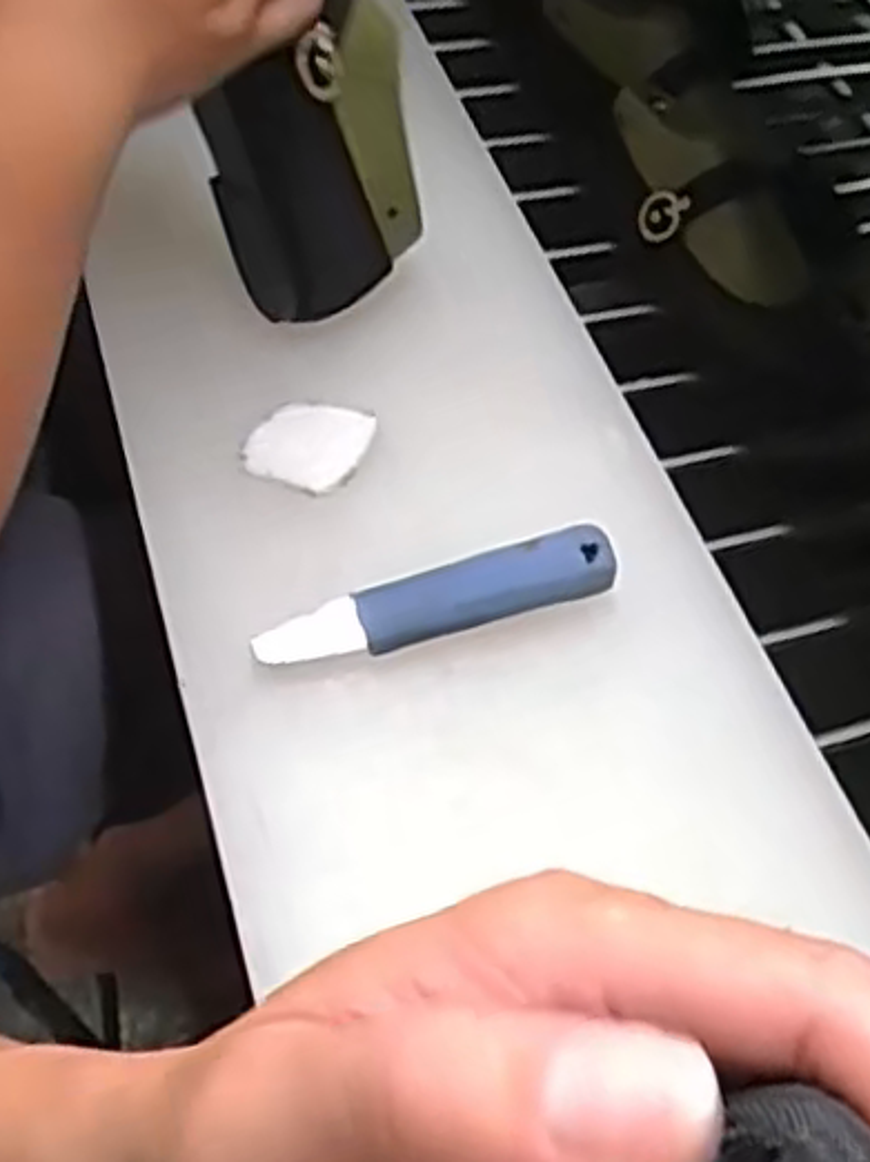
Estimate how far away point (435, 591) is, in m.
0.553
